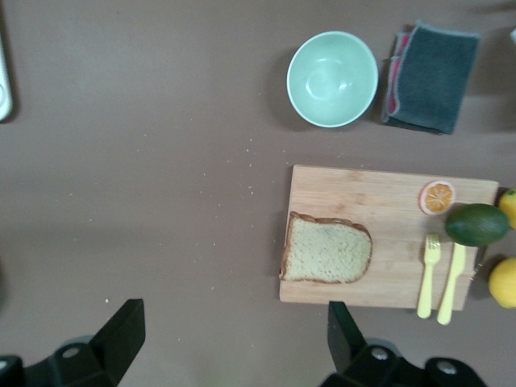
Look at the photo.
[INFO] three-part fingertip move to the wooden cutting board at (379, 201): 204mm right, then 11mm up, then 333mm forward
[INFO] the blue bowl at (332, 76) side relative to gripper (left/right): right
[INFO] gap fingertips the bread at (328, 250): 359mm
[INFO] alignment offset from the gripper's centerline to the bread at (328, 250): 124mm right, then 68mm down
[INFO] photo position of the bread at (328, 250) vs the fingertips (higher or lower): higher
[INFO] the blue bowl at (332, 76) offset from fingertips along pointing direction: 304mm
